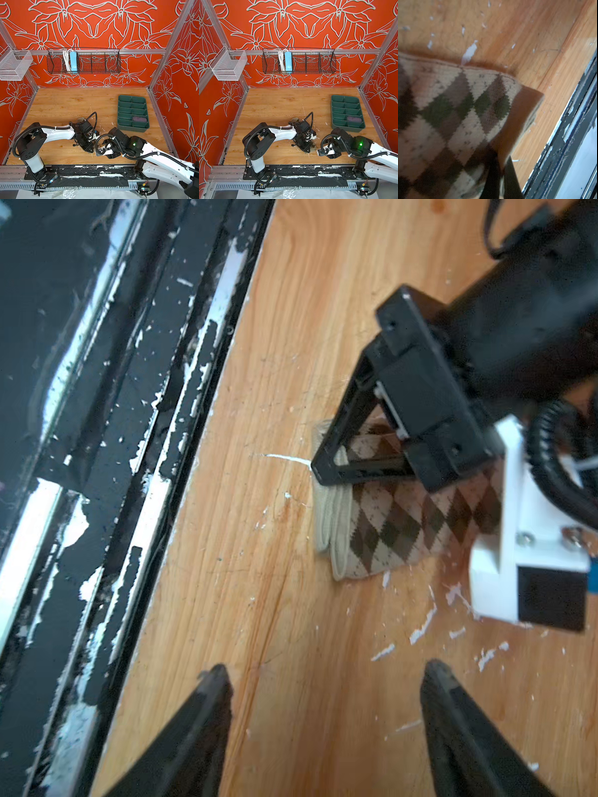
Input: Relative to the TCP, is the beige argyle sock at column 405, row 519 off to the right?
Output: Yes.
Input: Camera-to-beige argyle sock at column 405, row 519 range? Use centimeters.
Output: 22.5 cm.
